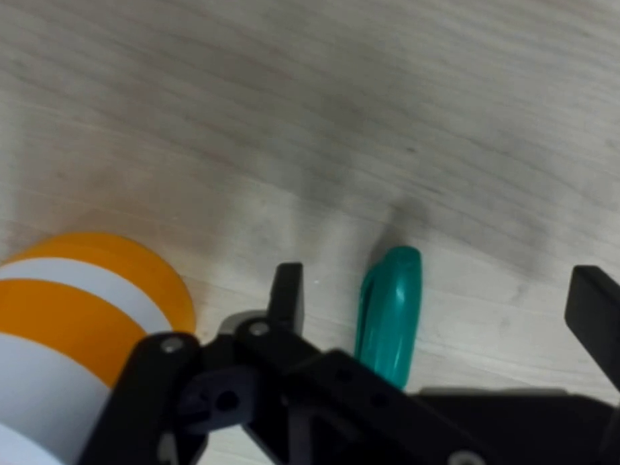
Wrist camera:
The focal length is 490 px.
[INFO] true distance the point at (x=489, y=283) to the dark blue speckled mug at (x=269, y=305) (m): not in view
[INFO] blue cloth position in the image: no blue cloth in view
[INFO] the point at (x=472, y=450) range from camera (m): 0.070
